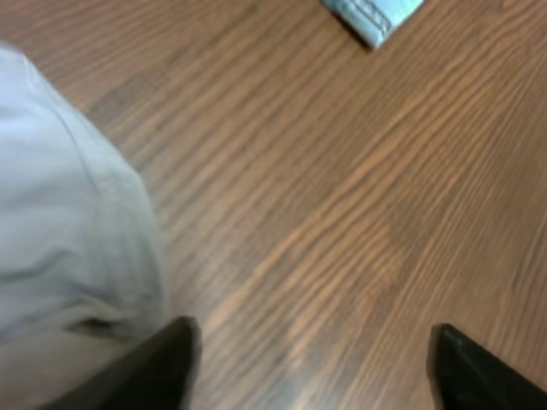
left or right from the gripper to the pale cloth near x=43, y=294	left
remaining fingertip advance to the pale cloth near x=43, y=294 (cm)	3.9
